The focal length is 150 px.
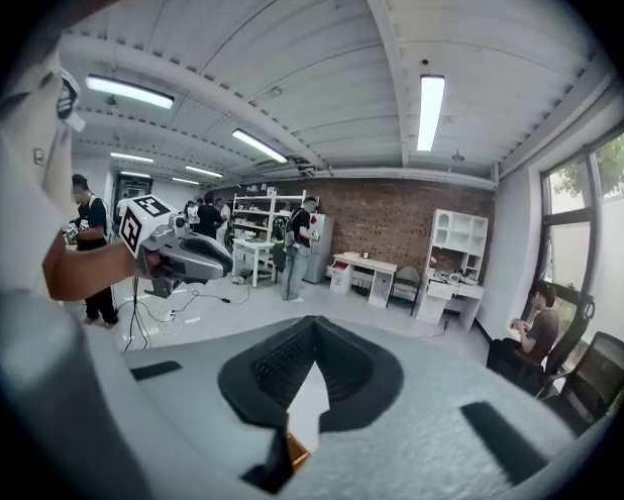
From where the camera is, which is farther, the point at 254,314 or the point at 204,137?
the point at 204,137

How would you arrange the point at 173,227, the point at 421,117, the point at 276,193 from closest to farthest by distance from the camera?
1. the point at 173,227
2. the point at 421,117
3. the point at 276,193

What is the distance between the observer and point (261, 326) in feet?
5.806

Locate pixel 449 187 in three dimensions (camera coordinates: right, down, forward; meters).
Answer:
(2.773, -1.229, 2.294)

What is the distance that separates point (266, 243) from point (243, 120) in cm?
241.5

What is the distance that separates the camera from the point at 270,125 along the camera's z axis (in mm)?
2050

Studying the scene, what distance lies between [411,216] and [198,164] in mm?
6825

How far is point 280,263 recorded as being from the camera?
9.335 feet

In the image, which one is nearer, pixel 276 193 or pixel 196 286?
pixel 196 286

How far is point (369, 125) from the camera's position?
1.871 m

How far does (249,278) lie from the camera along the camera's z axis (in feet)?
10.234

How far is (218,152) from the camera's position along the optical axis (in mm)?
3383

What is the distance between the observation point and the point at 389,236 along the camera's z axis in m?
3.053

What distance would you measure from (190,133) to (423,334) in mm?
5890

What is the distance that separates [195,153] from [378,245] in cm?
565.9

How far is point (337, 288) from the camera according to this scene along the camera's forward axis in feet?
10.441

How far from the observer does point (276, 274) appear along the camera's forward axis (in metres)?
3.300

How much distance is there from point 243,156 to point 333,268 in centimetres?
389.5

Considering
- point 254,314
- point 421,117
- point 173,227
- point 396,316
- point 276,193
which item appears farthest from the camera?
point 276,193

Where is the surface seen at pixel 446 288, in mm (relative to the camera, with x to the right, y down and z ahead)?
(2061, 612, 1864)

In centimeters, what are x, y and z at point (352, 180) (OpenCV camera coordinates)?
(98.7, -167.6, 340.0)

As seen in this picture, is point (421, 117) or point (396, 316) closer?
point (421, 117)

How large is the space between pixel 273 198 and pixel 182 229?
3.996m
